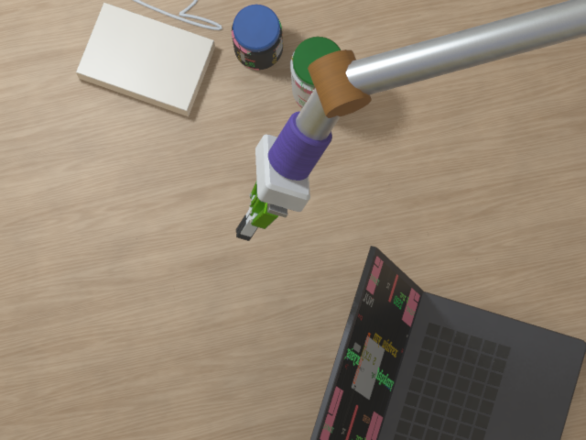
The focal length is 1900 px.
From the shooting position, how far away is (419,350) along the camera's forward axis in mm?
2478

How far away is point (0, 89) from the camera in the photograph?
8.440 feet

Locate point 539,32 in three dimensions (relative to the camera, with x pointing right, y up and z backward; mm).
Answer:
(259, 197, -2000)

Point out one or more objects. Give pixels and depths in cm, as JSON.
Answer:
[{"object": "box", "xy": [146, 59], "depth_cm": 254.6}]

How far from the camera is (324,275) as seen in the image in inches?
98.91

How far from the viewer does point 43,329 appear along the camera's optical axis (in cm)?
250.4

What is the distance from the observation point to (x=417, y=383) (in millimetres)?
2468

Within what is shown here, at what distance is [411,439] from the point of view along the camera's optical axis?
2.453m

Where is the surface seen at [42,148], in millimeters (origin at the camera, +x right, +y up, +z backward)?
(-336, 97, -2555)

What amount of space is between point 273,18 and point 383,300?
407 millimetres

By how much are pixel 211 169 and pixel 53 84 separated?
245mm

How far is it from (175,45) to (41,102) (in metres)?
0.197

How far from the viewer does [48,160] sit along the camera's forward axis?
255.1 cm

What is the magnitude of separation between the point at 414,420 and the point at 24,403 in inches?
20.03

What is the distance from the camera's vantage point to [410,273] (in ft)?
8.238
